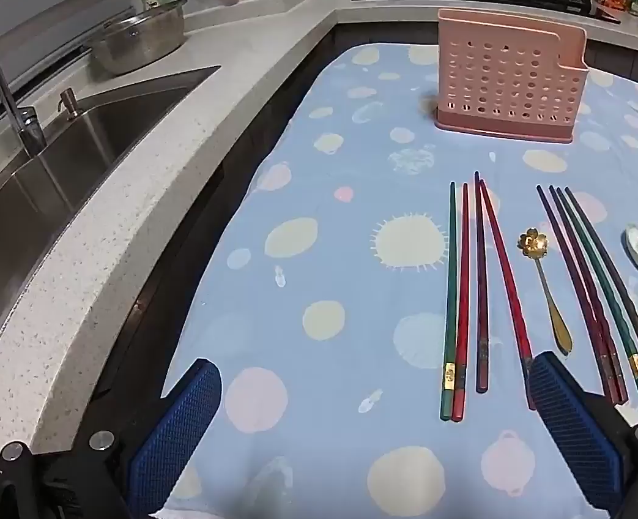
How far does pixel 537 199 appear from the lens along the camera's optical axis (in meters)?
0.33

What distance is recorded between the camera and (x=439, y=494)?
185 millimetres

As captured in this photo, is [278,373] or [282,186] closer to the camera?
[278,373]

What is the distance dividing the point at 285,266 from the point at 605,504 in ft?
0.96

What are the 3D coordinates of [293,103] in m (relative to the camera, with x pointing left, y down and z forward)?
(0.049, -0.265, 0.604)

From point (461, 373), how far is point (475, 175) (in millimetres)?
220

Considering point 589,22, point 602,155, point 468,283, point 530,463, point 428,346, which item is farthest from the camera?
point 589,22

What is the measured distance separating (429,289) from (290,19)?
745 mm

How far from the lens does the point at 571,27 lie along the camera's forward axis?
312mm

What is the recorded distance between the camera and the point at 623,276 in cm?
25.0

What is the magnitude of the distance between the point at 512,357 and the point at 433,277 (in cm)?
9.1

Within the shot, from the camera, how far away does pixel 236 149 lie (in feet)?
1.53

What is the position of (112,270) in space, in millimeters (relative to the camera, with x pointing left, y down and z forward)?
(166, 10, 269)

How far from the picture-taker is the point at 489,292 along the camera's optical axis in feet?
0.89

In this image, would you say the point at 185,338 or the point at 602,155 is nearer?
the point at 185,338

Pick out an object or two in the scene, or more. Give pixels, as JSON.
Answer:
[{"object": "steel sink", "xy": [47, 193]}]

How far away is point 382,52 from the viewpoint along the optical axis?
2.000 feet

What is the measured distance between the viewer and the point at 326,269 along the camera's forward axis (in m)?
0.32
